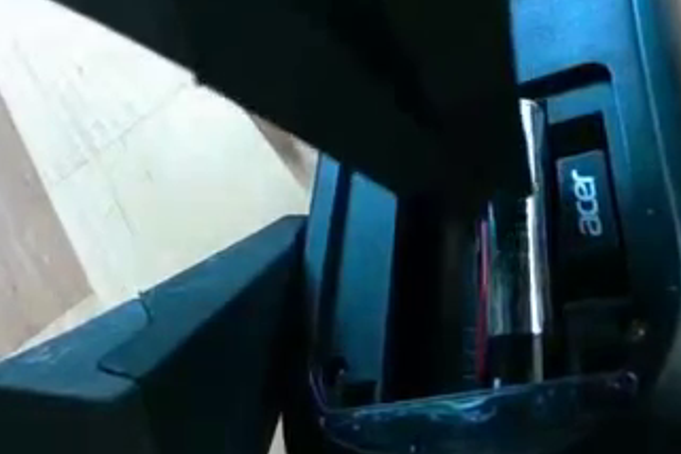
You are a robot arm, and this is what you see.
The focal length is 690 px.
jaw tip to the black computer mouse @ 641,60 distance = 3.8 cm.
